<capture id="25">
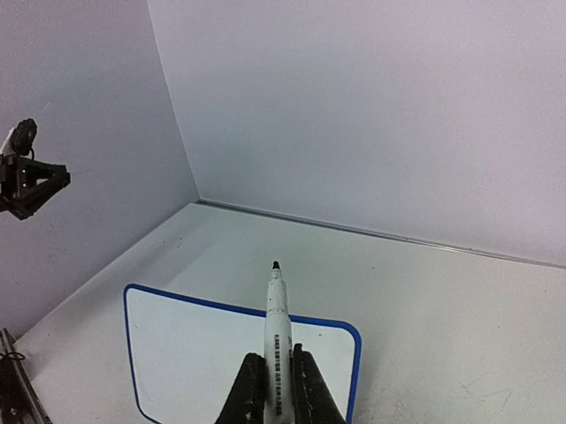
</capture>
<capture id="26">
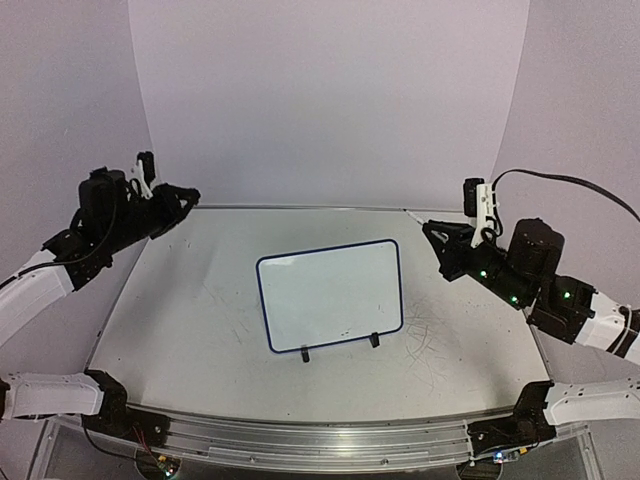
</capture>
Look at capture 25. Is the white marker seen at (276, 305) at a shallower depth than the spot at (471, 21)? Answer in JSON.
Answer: {"value": true}
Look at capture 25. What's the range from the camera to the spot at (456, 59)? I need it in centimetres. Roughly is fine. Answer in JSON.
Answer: {"value_cm": 42}
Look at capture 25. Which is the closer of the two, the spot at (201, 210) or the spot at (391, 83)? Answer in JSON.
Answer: {"value": "spot at (391, 83)"}
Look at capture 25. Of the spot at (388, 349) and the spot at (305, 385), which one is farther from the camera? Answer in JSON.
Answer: {"value": "spot at (388, 349)"}
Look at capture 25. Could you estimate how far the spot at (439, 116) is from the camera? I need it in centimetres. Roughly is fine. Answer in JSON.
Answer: {"value_cm": 49}
